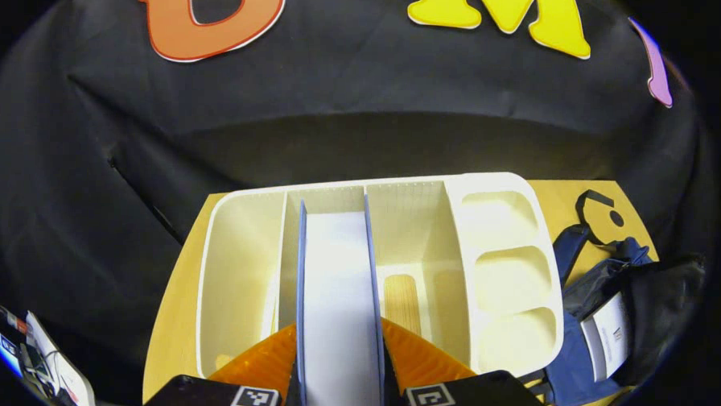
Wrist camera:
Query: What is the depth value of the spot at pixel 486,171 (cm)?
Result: 49.1
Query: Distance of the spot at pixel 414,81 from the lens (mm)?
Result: 349
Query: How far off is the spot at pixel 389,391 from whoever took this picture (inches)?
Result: 2.7
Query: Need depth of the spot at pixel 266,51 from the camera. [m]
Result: 0.303
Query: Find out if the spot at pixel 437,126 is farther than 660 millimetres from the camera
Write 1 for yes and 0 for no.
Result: 0
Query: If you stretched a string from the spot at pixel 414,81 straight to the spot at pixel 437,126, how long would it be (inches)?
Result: 4.0
